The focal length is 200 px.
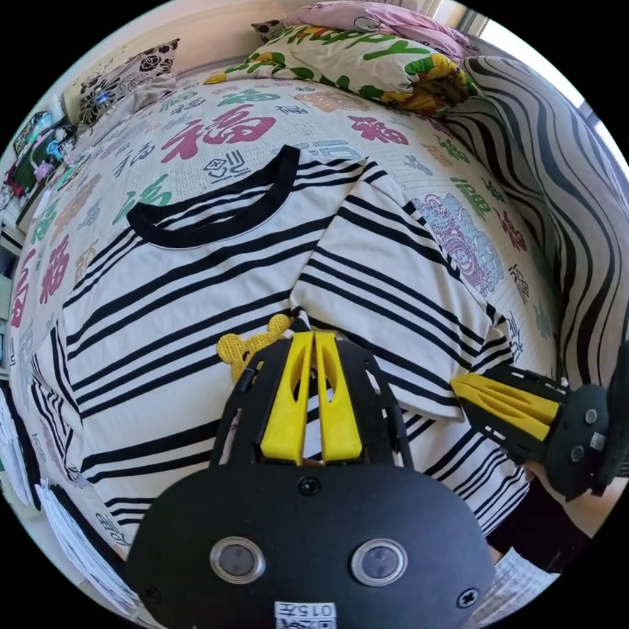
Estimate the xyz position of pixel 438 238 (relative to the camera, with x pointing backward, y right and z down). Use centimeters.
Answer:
(-22.2, 16.0, -10.1)

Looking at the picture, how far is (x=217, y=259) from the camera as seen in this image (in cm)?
17.6

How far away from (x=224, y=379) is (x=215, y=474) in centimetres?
11.7

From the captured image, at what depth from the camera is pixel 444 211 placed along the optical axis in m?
0.242

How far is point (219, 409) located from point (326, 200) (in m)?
0.239

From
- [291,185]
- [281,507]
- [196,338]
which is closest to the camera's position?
[281,507]

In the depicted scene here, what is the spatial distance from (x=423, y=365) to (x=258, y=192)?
257mm

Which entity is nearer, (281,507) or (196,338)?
(281,507)

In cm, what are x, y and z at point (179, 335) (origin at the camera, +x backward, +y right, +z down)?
(-15.5, -12.0, 1.7)

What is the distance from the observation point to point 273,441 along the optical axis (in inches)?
2.37

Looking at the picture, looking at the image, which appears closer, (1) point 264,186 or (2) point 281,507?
(2) point 281,507

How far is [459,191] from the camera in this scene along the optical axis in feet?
0.896

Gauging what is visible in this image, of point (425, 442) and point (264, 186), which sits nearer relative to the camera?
point (425, 442)

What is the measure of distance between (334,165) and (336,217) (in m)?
0.099

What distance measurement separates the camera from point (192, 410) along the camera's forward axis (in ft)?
0.459

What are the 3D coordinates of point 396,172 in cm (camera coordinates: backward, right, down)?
(-25.0, 12.4, -22.1)

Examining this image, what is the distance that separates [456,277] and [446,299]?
3.6 centimetres

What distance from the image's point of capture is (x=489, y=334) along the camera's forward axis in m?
0.193

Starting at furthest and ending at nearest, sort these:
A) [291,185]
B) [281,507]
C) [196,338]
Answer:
[291,185] → [196,338] → [281,507]

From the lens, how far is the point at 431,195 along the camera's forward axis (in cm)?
24.7

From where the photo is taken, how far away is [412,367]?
0.569 feet

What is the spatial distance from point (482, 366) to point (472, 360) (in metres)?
0.024

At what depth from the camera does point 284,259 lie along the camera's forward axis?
0.184m
